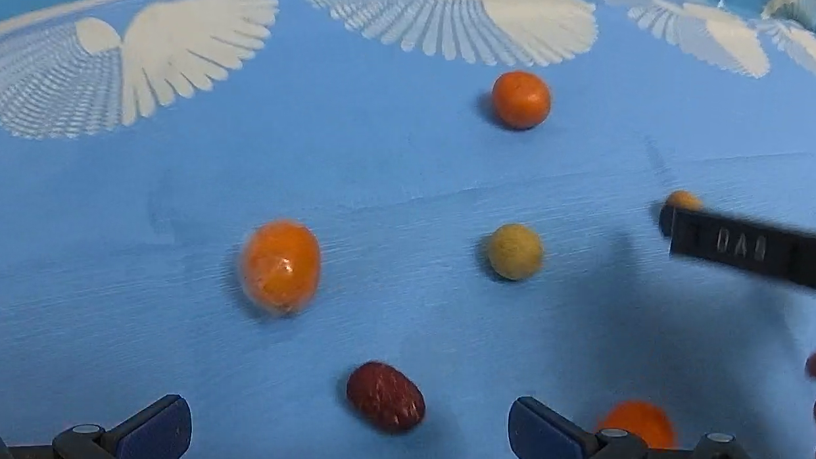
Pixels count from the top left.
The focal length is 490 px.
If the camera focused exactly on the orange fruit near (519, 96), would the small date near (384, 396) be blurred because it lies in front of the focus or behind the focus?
In front of the focus.

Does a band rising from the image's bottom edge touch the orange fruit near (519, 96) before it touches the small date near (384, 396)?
No.

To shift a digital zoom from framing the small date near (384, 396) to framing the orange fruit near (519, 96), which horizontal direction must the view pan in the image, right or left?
Right.

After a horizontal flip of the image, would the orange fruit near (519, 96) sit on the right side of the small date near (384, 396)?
No.

